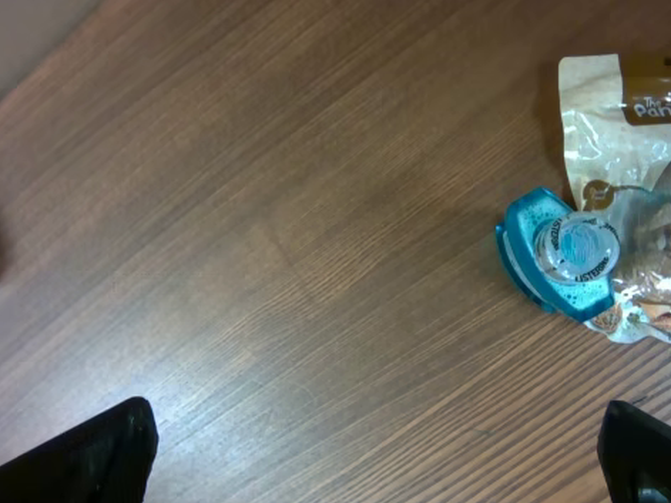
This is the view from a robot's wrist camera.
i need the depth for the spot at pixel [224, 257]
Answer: Somewhere near 432 mm.
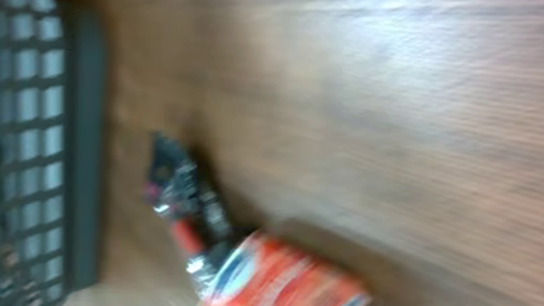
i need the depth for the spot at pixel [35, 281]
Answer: Somewhere near 427 mm.
